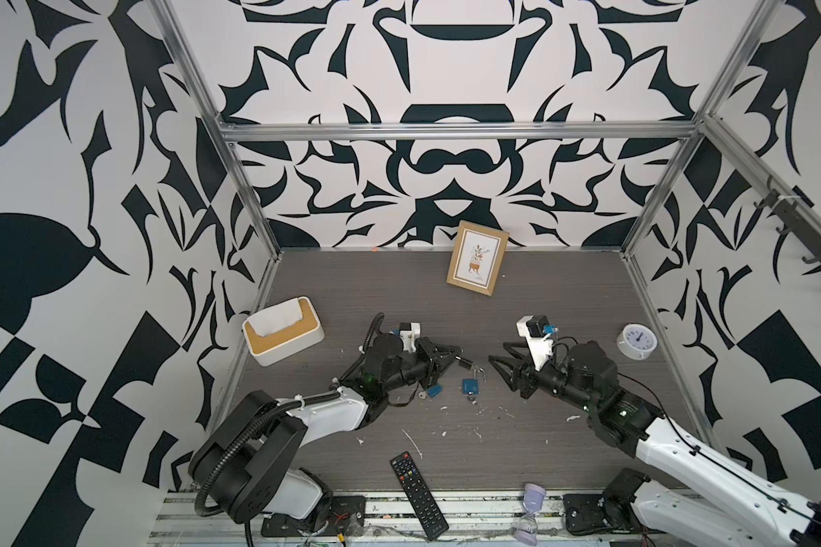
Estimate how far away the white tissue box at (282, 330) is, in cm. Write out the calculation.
Actual size: about 14.0 cm
Endpoints: (271, 307), (293, 354)
Apparent size = sqrt((293 - 271)^2 + (354 - 307)^2) = 52 px
Focal length: about 370 px
Depth = focal length * actual size / apparent size = 370 * 14.0 / 52 = 99.6 cm
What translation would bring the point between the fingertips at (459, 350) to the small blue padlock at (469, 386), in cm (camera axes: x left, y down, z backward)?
-3.2, 10.6, -10.1
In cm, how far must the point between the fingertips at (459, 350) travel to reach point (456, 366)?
15.2
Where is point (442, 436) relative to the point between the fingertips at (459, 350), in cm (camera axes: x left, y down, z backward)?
3.6, 20.4, -3.7
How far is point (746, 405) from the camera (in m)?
0.695
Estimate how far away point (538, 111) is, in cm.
94.0
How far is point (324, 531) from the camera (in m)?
0.730
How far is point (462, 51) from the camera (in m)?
0.827
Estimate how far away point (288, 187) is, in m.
1.098
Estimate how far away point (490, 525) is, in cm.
74.7
